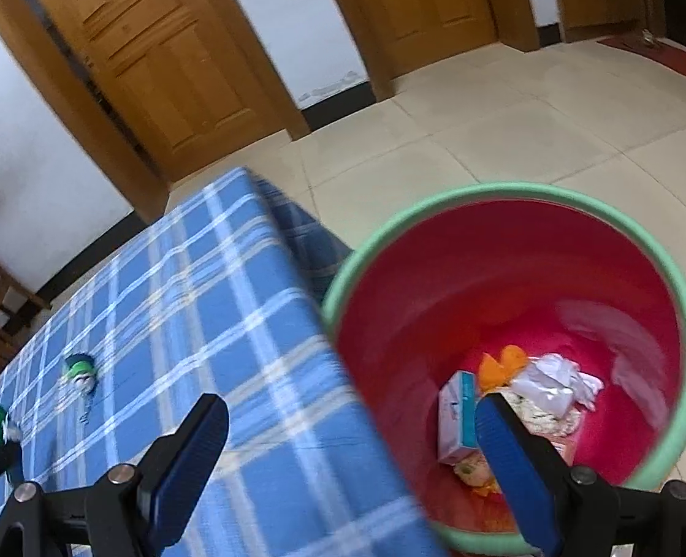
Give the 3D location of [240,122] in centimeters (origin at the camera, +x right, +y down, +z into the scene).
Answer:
(-54.1, -82.9, 182.6)

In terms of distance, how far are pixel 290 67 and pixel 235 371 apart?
1.610 m

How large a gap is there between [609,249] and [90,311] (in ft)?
1.673

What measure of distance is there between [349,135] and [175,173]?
109.3 cm

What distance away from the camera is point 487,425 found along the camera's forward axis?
9.9cm

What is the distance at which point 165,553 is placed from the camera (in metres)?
0.157

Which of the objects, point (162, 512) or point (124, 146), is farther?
point (124, 146)

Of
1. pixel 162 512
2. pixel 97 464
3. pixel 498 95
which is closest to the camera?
pixel 162 512

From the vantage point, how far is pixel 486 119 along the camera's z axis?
127.8 cm

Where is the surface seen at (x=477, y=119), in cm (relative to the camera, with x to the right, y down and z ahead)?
(51.1, -61.7, 129.5)

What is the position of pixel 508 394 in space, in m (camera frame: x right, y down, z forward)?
(0.176, 0.122, 0.360)

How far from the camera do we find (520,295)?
13.38 inches

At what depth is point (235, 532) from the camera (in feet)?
0.508

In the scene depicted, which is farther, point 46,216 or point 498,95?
point 46,216

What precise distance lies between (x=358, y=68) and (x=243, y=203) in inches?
59.26

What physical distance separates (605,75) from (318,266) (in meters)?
1.689

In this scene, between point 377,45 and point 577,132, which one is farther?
point 377,45

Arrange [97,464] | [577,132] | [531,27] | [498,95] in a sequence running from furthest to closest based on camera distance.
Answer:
[531,27] > [498,95] > [577,132] > [97,464]

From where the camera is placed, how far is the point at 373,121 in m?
1.559

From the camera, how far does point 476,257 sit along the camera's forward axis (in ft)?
1.008

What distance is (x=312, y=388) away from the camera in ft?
0.636

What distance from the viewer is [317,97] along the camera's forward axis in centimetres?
160.9

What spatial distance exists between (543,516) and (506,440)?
2.7cm
